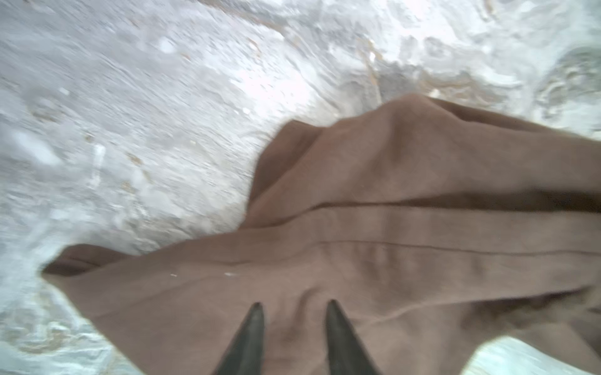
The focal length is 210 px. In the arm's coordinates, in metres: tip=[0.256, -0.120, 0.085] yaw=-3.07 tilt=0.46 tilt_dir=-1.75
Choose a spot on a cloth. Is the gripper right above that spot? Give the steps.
Cloth: at (479, 185)
Where the gripper would land: (280, 257)
Gap right in the image ≈ 0.102 m
Gap up in the image ≈ 0.054 m
Image right, in the arm's axes = (cos(yaw), sin(yaw)) = (cos(-3.07), sin(-3.07)) = (-0.997, -0.072)
Image up, in the arm's axes = (-sin(yaw), cos(yaw)) = (0.072, -0.997)
Move = gap right * image right + gap up * image up = 0.102 * (-0.997, -0.072) + 0.054 * (0.072, -0.997) = (-0.098, -0.061) m
Target = tip + move = (0.256, -0.120) + (-0.098, -0.061) = (0.158, -0.181) m
Distance to move = sqrt((-0.098)^2 + (-0.061)^2) = 0.115 m
Lined up (within 0.02 m)? 0.115 >= 0.02, so no
